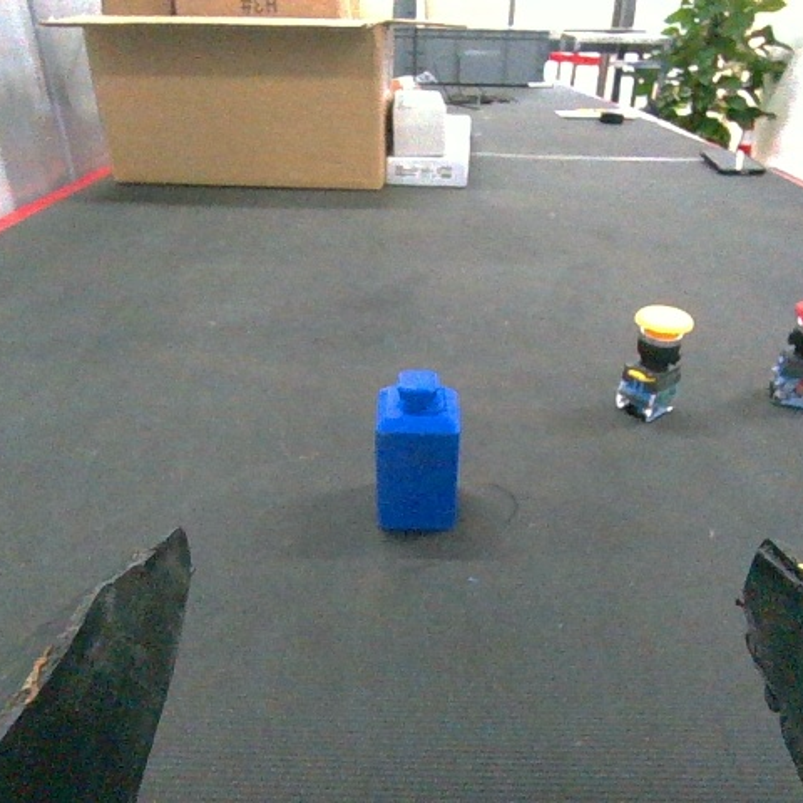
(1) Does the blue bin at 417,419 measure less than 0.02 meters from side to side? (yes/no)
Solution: No.
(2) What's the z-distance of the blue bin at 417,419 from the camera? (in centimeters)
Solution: 37 centimeters.
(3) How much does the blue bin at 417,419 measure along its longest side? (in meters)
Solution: 0.09 meters.
